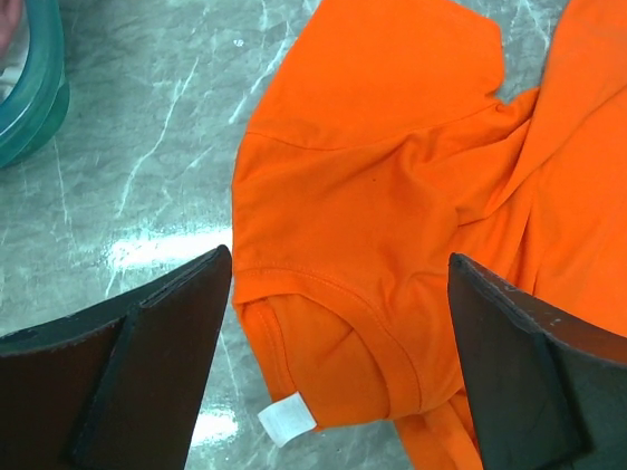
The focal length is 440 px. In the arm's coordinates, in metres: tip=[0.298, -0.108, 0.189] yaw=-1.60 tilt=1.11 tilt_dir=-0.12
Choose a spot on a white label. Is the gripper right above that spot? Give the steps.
White label: at (286, 419)
Going straight down, the gripper lands at: (305, 283)
Gap right in the image ≈ -0.009 m
Gap up in the image ≈ -0.086 m
Image right, in the arm's axes = (cos(yaw), sin(yaw)) = (cos(-1.60), sin(-1.60)) = (-0.029, -1.000)
Image up, in the arm's axes = (-sin(yaw), cos(yaw)) = (1.000, -0.029)
Move = gap right × image right + gap up × image up = -0.009 × (-0.029, -1.000) + (-0.086) × (1.000, -0.029) = (-0.086, 0.011) m
Goal = tip + move = (0.298, -0.108) + (-0.086, 0.011) = (0.212, -0.097) m
Distance to move = √((-0.086)² + 0.011²) = 0.087 m
Lined up (within 0.02 m)? 0.087 ≥ 0.02, so no
